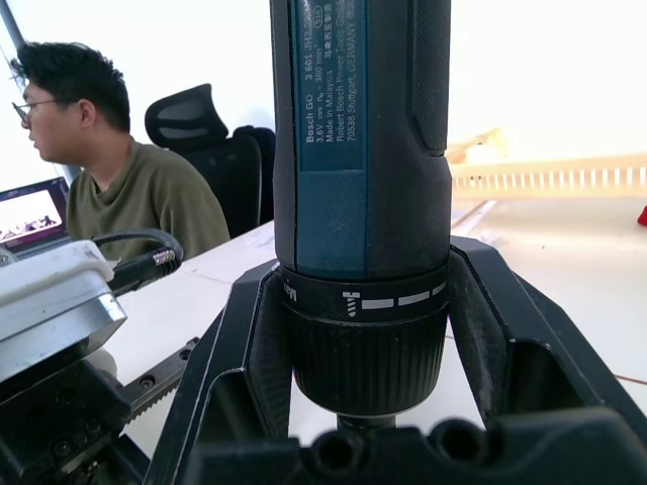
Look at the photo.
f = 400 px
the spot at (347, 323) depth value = 8cm.
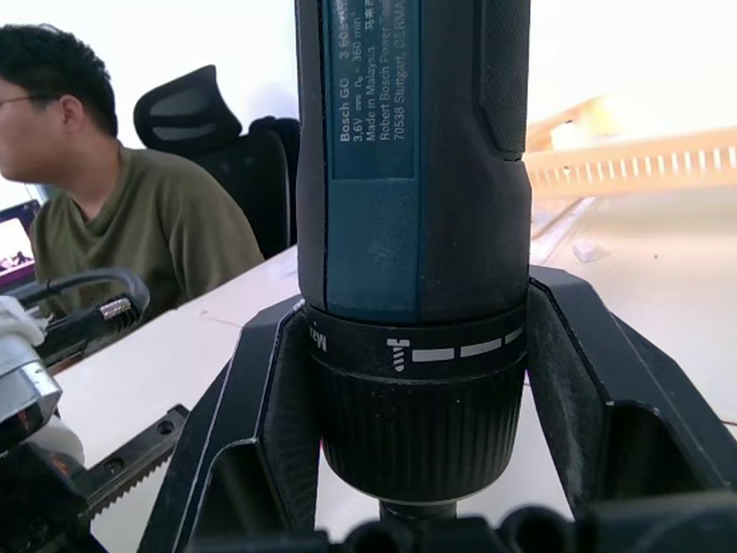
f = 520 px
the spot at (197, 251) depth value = 92cm.
